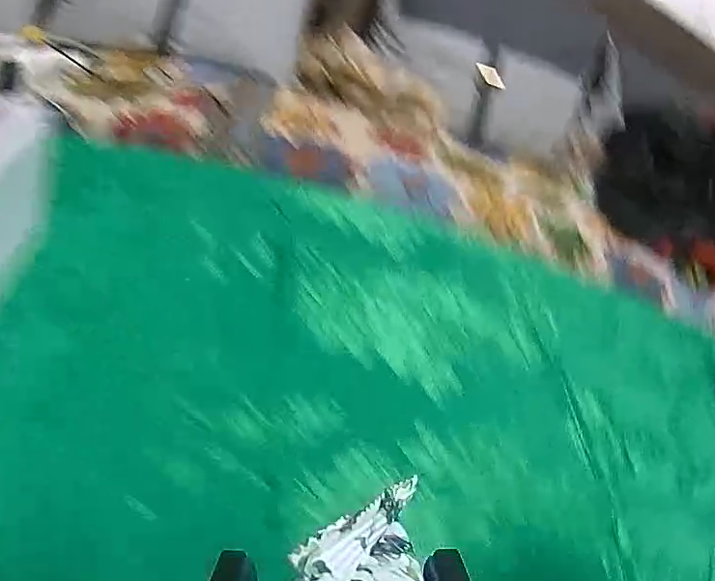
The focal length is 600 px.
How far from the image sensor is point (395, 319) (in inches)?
18.53

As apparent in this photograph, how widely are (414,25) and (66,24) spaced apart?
0.74 metres

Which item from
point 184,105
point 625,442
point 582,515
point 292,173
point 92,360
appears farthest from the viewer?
point 184,105

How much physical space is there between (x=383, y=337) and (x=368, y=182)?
500mm

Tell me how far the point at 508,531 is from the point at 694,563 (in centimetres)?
17.5

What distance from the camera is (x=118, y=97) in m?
0.88

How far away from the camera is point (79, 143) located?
0.55 metres

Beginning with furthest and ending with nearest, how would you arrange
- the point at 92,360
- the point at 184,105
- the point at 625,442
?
the point at 184,105 → the point at 625,442 → the point at 92,360

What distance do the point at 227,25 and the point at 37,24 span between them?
1.380ft

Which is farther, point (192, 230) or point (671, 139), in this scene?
point (671, 139)

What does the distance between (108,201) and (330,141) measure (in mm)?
572

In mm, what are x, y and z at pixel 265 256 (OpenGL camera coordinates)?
(-74, 28, -479)

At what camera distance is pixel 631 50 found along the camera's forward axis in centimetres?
139.5

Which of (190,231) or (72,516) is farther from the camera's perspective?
(190,231)

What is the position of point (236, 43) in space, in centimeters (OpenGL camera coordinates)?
(-24.1, 52.6, -115.3)

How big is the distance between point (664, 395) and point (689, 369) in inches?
4.65

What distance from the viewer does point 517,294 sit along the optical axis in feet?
1.95

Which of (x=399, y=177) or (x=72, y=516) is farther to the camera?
(x=399, y=177)

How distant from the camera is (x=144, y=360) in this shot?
34.3cm

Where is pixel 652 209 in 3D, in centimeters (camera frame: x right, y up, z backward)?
(66.1, 20.9, -122.7)

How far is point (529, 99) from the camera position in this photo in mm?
1316

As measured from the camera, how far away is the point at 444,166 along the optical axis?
110.7cm

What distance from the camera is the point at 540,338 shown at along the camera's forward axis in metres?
0.54
